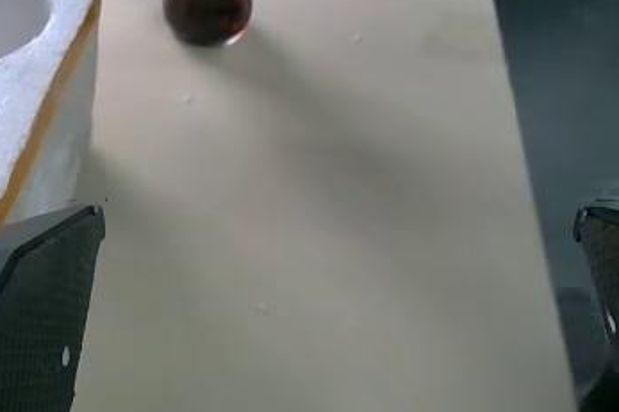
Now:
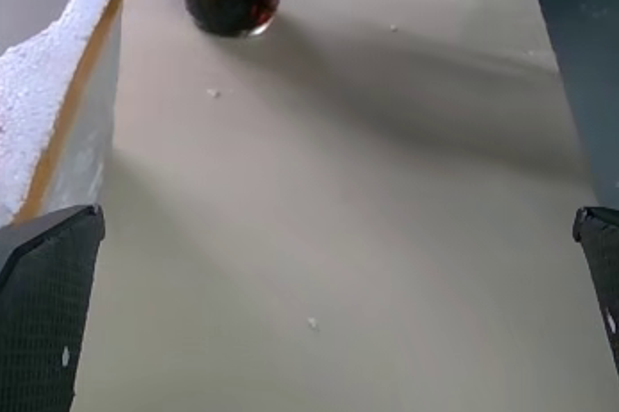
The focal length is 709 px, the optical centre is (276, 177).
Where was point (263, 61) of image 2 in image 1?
[235, 69]
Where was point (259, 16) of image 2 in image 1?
[232, 27]
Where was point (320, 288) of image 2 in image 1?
[272, 275]
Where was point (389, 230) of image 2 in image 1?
[339, 225]
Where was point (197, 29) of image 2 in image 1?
[173, 38]
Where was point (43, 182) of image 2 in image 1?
[21, 178]
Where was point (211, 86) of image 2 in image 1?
[184, 92]
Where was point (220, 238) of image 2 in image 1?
[184, 229]
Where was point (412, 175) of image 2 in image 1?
[364, 176]
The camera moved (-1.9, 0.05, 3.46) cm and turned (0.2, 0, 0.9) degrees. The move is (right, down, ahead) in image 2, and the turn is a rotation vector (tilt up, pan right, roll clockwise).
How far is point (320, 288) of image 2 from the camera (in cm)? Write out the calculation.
Match in image 1: (272, 275)
Lens distortion: small
With the camera's turn undone = (272, 275) rotated by (-0.2, 0, -0.9) degrees = (274, 278)
Parallax in x = 274 - 320 = -46 px
Pixels from centre = 274 - 276 = -2 px
Depth = (focal length * move right - pixels from centre * move ahead) / parallax = (709 * (-1.9) - (-2) * 3.46) / (-46) = (-1347.1 - (-6.92)) / (-46) = -1340.18 / (-46) = 29.1 cm
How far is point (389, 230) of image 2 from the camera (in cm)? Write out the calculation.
Match in image 1: (339, 225)
Lens distortion: small
With the camera's turn undone = (339, 225) rotated by (-0.2, 0, -0.9) degrees = (340, 226)
Parallax in x = 340 - 389 = -49 px
Pixels from centre = 340 - 276 = 64 px
Depth = (focal length * move right - pixels from centre * move ahead) / parallax = (709 * (-1.9) - 64 * 3.46) / (-49) = (-1347.1 - 221.44) / (-49) = -1568.54 / (-49) = 32.0 cm
